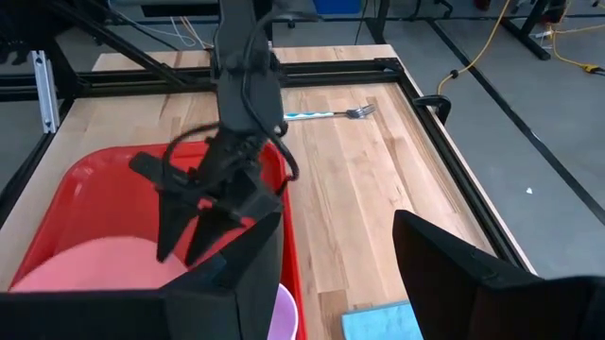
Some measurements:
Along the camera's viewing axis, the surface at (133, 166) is 28 cm out.
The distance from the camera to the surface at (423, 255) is 8 cm.
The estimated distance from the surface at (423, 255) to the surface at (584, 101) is 296 cm.
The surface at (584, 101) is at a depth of 221 cm.
